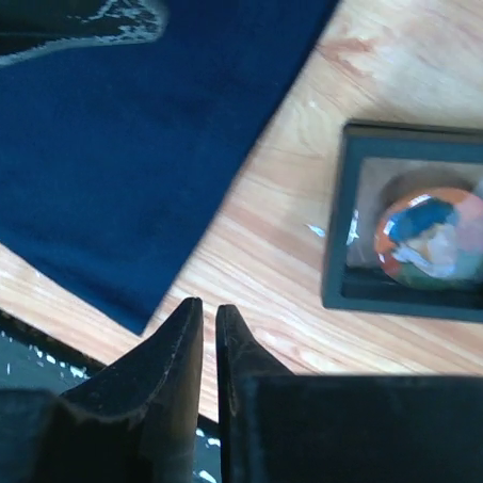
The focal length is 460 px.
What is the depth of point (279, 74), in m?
0.16
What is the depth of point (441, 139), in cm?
15.7
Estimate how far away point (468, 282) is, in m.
0.18
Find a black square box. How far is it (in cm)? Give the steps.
Location: (443, 191)
Edges: (435, 317), (453, 128)
Apparent size = sqrt((453 - 435)**2 + (317 - 128)**2) = 190 px
Physical size ~ 7.3 cm
Distance = focal length * physical size / apparent size = 460 * 7.3 / 190 = 17.7 cm
